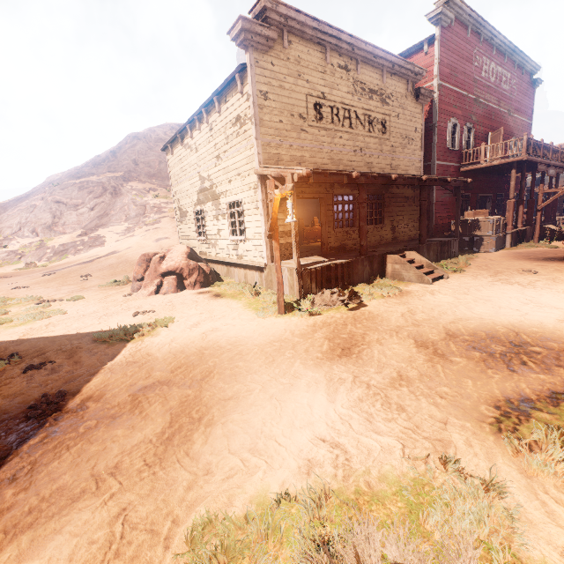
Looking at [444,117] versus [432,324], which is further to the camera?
[444,117]

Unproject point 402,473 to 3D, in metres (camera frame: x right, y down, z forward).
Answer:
(1.11, 1.76, 2.60)

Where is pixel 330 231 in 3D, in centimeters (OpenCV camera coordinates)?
(198, -205, 1142)

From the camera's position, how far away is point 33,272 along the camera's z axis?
68.6ft

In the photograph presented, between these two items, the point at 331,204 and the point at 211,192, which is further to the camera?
the point at 211,192

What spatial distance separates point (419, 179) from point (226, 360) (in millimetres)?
10185

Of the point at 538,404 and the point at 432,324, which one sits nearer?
the point at 538,404

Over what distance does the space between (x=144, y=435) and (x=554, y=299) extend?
9.28m

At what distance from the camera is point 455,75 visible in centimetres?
1575

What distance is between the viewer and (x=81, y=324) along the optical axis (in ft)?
26.0

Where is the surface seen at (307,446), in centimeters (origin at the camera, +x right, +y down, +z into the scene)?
(27, 175, 301)

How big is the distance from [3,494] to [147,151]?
57.3 metres

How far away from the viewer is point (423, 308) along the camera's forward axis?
703 cm

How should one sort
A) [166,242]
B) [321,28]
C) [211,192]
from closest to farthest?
[321,28], [211,192], [166,242]

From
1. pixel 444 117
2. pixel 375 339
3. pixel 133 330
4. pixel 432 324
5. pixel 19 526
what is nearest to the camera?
pixel 19 526

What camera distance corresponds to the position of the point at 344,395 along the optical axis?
3.83 metres

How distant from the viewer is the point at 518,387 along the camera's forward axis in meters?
3.74

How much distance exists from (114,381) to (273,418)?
2.95 metres

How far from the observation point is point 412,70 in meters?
12.8

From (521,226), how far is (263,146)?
55.0ft

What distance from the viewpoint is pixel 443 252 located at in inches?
545

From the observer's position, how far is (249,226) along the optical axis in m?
10.3

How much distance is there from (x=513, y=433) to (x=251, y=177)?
9105 mm
